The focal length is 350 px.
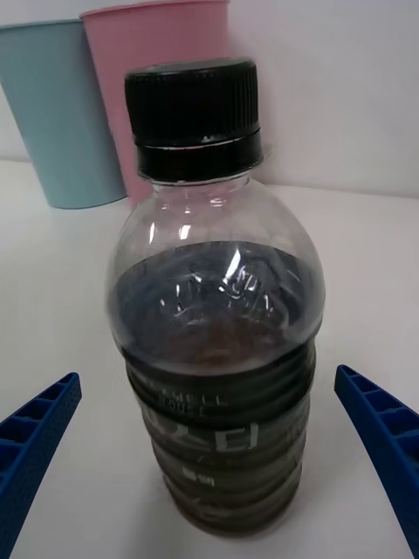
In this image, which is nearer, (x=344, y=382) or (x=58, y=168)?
(x=344, y=382)

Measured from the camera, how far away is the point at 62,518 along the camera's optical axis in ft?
0.541

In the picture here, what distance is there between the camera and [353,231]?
37.2 cm

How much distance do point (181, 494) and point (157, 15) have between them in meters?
0.374

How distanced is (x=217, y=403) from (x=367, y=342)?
0.183 metres

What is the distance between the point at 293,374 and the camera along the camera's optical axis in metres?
0.101

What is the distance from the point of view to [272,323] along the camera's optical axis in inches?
3.49

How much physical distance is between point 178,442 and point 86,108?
1.469 feet

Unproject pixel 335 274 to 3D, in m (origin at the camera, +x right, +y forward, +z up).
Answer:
(0.117, 0.309, 0.007)

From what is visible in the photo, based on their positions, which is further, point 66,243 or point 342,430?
point 66,243

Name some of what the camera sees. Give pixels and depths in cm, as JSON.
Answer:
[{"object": "bottle", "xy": [219, 349], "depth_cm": 8.6}]

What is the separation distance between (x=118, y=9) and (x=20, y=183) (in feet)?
1.381

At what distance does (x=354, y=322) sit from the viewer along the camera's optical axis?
0.257m

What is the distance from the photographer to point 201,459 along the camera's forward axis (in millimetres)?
112

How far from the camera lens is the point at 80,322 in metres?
0.286

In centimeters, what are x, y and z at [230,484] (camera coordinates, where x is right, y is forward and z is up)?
(0.9, 12.1, -7.2)

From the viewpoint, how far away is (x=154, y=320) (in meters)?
0.088

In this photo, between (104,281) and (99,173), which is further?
(99,173)
